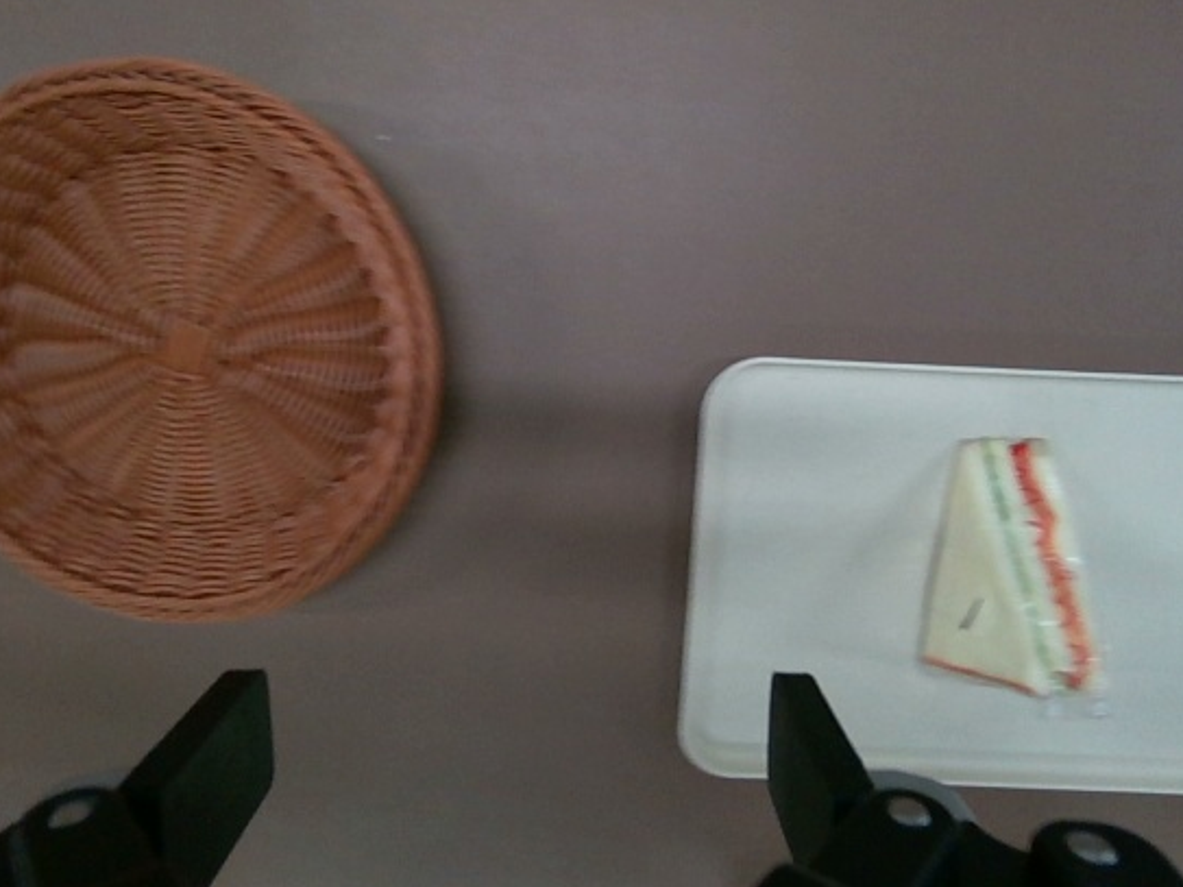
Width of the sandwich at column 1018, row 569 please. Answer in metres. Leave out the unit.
0.084
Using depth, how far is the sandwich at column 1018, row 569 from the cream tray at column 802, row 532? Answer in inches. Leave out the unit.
5.2
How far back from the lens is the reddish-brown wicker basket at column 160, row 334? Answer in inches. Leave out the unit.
18.7
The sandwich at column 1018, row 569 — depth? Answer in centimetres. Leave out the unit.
50.4
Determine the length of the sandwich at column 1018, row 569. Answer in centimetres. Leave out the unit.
15.2
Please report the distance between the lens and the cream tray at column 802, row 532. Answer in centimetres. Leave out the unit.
50.3
